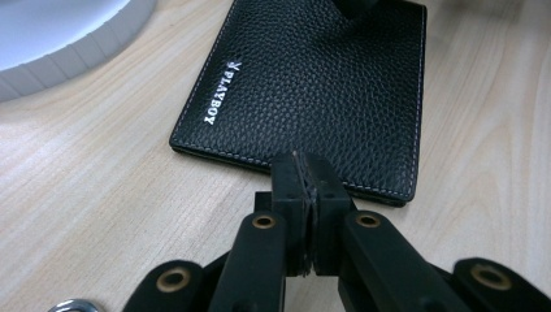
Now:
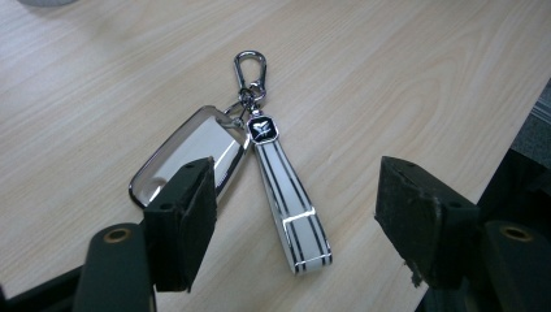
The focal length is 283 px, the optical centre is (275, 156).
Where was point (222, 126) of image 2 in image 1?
out of view
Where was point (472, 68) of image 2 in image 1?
[517, 220]
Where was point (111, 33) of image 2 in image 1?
out of view
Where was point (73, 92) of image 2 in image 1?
out of view
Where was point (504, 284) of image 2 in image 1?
on the gripper
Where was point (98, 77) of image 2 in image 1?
out of view
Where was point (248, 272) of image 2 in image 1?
out of view
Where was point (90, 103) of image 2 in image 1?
out of view
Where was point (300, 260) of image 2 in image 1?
out of view
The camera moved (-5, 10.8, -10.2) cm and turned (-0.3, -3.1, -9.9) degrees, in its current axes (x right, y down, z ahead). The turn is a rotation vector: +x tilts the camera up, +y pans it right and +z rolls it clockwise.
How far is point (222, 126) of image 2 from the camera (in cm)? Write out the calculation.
Same point in image 1: out of view, so can't triangulate
Estimated depth ~ 15.3 cm
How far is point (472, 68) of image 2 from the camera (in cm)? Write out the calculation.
Same point in image 1: (517, 220)
Lens distortion: small
With the camera's turn undone = (517, 220) rotated by (0.3, 3.1, 9.9) degrees = (529, 265)
Disparity in y = 265 - 68 = 197 px
Pixels from centre = 265 - 156 = 109 px
Depth = (focal length * move down - pixels from centre * move ahead) / disparity = (283 * 10.8 - 109 * (-10.2)) / 197 = (3056.4 - (-1111.8)) / 197 = 4168.2 / 197 = 21.2 cm
